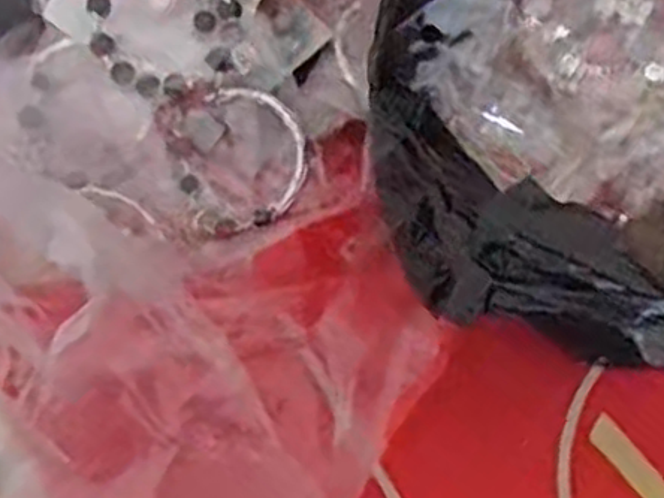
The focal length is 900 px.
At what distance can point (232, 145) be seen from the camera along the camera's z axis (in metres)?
0.351

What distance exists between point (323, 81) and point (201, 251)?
0.084 metres

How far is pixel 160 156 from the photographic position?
350 mm

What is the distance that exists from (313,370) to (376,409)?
2.8cm

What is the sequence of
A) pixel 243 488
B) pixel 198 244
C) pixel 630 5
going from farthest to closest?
pixel 198 244 > pixel 630 5 > pixel 243 488

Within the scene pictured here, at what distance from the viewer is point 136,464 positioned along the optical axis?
28.5 centimetres

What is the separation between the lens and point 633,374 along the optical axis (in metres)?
0.324

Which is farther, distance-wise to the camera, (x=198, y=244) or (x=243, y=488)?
(x=198, y=244)

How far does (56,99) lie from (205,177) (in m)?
0.066

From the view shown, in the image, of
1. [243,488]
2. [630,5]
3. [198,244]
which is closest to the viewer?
[243,488]

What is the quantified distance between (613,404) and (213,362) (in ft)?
0.468

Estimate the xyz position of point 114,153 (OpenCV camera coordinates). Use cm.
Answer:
(-8.4, -3.7, 34.9)

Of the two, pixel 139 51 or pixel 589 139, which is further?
pixel 139 51

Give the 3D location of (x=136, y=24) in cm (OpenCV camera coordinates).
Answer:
(-7.5, -8.7, 34.4)

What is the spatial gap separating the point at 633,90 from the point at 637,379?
0.341 feet

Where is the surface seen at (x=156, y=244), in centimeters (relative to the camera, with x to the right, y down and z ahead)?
(-6.5, -0.2, 33.5)

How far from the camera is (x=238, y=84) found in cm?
34.4

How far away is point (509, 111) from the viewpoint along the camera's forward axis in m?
0.320

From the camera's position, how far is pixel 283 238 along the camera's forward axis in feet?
1.104

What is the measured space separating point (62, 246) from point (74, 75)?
0.106 metres

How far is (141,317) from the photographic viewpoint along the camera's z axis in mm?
298

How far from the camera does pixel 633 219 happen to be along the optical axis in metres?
0.297

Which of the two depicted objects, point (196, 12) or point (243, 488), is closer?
point (243, 488)
